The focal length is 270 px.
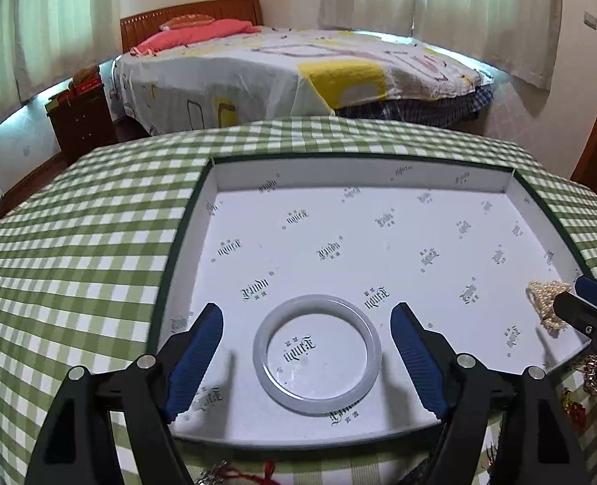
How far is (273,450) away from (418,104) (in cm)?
79.0

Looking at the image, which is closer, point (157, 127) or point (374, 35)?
point (157, 127)

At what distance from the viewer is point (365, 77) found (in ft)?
1.414

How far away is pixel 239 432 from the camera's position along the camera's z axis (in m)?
0.109

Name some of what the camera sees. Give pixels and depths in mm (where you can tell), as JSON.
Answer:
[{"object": "bed", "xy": [290, 75], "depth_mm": 369}, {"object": "shallow white box", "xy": [394, 175], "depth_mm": 237}, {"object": "pale translucent bangle", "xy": [316, 354]}]

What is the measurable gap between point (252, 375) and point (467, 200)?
0.834 feet

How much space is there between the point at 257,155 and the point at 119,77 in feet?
6.078

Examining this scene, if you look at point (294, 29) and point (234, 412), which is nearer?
point (234, 412)

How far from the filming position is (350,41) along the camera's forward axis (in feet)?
2.919

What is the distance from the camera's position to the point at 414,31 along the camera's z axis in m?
1.179

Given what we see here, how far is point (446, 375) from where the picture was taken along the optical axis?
0.066 meters

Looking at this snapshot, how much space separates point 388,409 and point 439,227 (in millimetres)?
156

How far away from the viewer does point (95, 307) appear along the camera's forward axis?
6.09 inches

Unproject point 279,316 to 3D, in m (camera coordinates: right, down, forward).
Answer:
(-0.011, 0.042, 0.150)

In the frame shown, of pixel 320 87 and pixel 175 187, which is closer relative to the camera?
pixel 175 187

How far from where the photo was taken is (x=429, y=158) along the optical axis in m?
0.225

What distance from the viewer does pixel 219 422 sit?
112 millimetres

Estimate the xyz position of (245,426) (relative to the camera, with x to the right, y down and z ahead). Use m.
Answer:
(-0.028, 0.094, 0.111)
